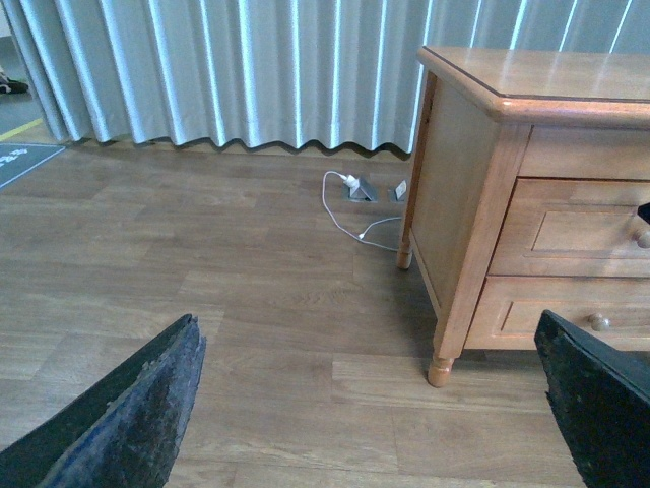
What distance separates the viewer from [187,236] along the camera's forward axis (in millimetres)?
1159

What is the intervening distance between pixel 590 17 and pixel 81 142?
2.06 m

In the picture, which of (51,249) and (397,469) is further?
(51,249)

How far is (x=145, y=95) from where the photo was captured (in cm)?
160.7

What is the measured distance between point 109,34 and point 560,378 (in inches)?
69.76

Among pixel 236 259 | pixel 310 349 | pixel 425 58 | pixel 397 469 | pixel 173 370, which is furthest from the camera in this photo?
pixel 236 259

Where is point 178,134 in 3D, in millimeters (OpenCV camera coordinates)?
(-610, -480, 1681)

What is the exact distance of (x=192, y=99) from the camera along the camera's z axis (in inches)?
63.74

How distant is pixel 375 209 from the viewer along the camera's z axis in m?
1.33

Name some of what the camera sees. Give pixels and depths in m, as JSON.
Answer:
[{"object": "wooden floor", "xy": [203, 263], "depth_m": 1.052}]

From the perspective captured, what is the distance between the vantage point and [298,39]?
4.768 ft

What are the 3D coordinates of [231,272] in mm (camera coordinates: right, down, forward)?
(-236, 58, 1021)

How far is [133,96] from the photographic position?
159.5 centimetres

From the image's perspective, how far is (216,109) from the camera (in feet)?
5.28

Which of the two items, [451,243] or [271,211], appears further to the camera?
[271,211]

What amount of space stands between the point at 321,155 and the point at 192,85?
0.58 meters

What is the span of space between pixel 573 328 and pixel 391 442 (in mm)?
629

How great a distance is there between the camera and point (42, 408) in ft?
2.26
